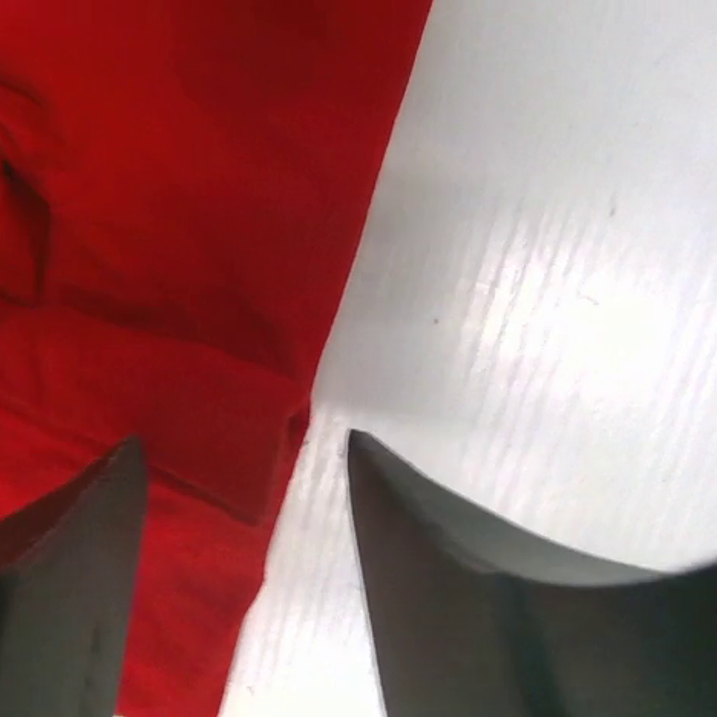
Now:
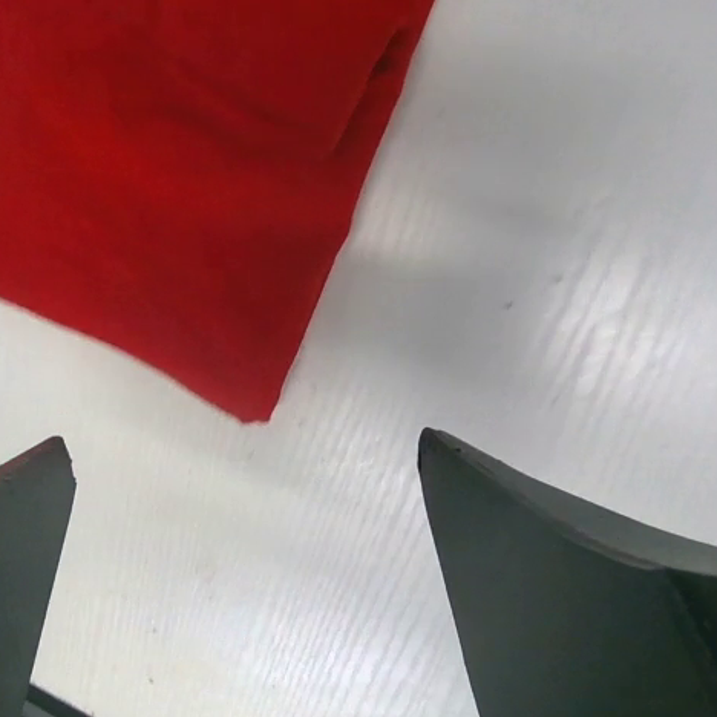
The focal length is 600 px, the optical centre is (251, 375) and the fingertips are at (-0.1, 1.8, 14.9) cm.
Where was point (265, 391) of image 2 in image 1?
[211, 695]
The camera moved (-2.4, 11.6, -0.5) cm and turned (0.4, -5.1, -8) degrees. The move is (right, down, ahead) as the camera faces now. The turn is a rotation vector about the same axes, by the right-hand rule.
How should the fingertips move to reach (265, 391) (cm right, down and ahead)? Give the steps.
In image 1: (211, 695)
Lens distortion: small
Corrected for the turn = (211, 695) rotated by (-0.4, 5.1, 8) degrees = (220, 694)
Disparity in y = 694 − 391 = 303 px
Pixels from centre = 694 − 375 = 319 px
Depth = (focal length × move down − pixels from centre × move ahead) ÷ disparity = (600 × 11.6 − 319 × (-0.5)) ÷ 303 = (6960 − (-159.5)) ÷ 303 = 7119.5 ÷ 303 = 23.5 cm
Right of the camera = (x − centre x) × depth ÷ focal length = (265 − 251) × 23.5 ÷ 600 = 0.5 cm
Down from the camera = (y − centre y) × depth ÷ focal length = (391 − 375) × 23.5 ÷ 600 = 0.6 cm
Offset = (right, down, depth) − fingertips = (0.5, 0.6, 23.5) − (-0.1, 1.8, 14.9) = (0.6, -1.2, 8.6) cm
Would the fingertips close on that exact spot? no
